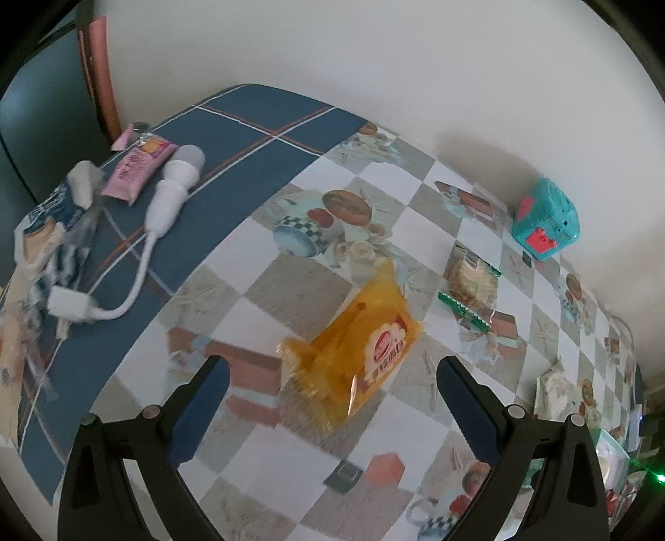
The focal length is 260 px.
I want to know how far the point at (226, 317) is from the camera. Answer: 180 millimeters
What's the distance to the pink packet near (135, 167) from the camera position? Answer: 195 millimeters
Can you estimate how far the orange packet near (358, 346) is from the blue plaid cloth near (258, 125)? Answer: 323 millimeters
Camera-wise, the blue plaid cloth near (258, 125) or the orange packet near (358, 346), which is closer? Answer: the orange packet
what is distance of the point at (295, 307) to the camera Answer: 193 millimeters
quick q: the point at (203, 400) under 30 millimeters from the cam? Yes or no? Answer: no
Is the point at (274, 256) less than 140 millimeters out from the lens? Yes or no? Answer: no
